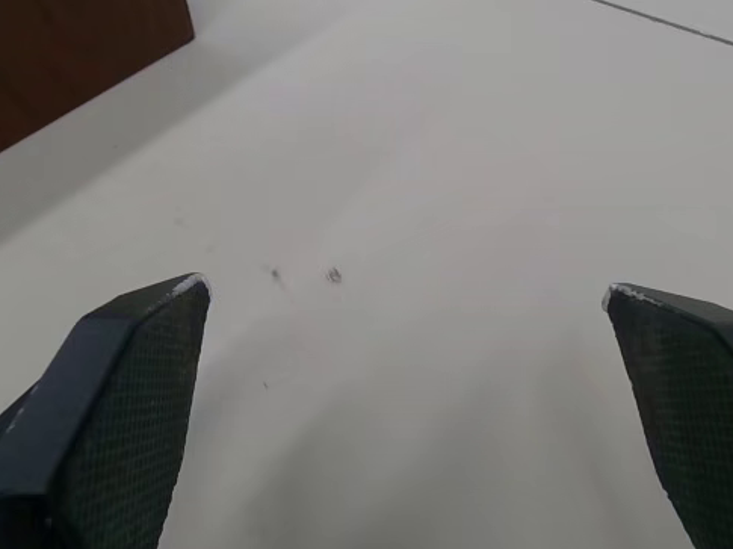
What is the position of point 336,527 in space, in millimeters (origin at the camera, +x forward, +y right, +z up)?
(109, -6, -46)

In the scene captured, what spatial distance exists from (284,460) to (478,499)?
3.7 centimetres

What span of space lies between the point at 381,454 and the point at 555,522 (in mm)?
34

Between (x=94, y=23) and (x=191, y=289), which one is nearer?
(x=191, y=289)

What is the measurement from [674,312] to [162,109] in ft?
0.555

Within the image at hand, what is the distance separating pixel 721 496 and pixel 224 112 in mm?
170

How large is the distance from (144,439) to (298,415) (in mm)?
52

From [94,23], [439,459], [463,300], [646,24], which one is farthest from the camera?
[646,24]

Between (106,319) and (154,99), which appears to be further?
(154,99)

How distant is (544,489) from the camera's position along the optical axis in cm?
10.7

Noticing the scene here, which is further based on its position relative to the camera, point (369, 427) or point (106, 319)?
point (369, 427)

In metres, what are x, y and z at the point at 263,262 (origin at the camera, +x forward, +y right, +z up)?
(0.148, -0.026, 0.003)

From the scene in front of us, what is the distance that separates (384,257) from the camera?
0.483ft

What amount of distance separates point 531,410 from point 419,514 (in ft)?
0.098

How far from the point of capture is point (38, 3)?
0.554 feet

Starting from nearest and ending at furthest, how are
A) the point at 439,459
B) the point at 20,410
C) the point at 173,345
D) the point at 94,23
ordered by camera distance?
the point at 20,410, the point at 173,345, the point at 439,459, the point at 94,23

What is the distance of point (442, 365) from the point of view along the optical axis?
0.418ft

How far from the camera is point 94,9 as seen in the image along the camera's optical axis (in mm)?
182

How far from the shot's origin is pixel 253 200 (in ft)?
0.535

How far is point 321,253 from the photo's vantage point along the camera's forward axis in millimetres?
149

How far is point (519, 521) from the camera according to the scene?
0.344 feet

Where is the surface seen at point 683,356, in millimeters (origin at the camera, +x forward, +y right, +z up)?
(79, 43, -11)

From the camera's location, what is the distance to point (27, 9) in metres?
0.167
